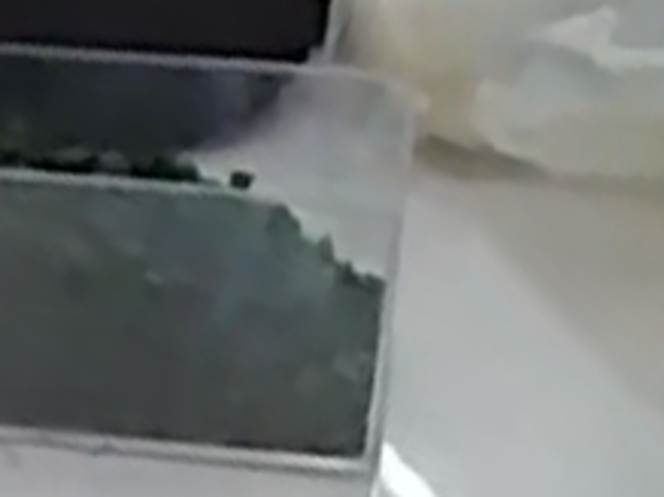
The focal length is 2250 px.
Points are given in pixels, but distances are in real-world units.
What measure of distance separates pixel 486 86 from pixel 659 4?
7.7 cm

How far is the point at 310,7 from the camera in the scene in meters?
0.799

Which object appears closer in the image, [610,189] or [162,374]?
[162,374]

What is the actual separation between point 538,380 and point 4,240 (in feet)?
0.513

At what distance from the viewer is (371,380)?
55.1cm

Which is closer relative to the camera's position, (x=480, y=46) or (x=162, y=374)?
(x=162, y=374)

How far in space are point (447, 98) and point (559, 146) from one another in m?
0.052

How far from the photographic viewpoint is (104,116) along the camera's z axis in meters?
0.617

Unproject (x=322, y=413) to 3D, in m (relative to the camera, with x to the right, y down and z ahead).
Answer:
(-0.002, 0.040, 0.546)

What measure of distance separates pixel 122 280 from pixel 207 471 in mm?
51

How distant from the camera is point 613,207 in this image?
659 millimetres

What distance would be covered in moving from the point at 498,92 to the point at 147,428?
16.4cm

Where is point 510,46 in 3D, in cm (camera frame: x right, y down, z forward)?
(4.8, -5.5, 62.2)

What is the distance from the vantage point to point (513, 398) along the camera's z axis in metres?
0.625

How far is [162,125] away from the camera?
0.612m

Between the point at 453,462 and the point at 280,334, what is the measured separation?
0.122m

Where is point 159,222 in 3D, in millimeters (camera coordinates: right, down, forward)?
(-42, -6, 544)

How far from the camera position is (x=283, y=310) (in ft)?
1.753

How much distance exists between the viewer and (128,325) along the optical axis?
0.541 m

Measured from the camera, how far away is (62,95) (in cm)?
62.7
